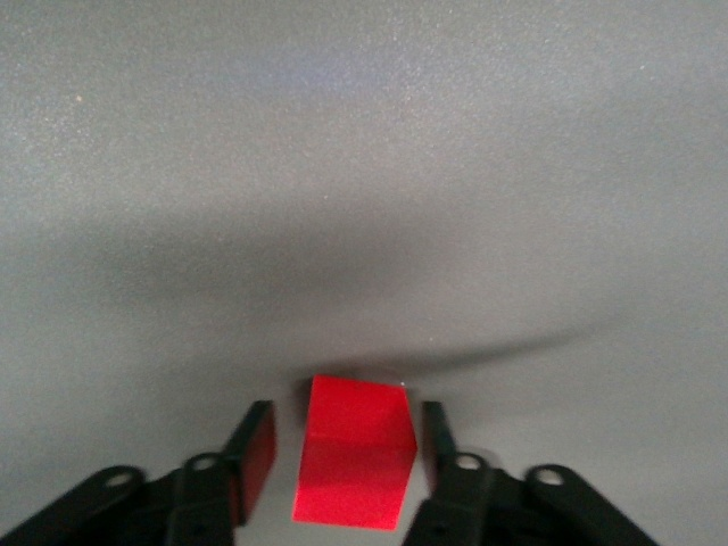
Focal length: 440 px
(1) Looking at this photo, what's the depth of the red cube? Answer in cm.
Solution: That's 13.3 centimetres.
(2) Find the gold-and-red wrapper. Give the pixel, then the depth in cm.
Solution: No gold-and-red wrapper in view, so I can't say.
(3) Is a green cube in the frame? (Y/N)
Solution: N
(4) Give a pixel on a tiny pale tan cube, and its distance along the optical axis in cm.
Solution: I can't tell, because I don't see any tiny pale tan cube.
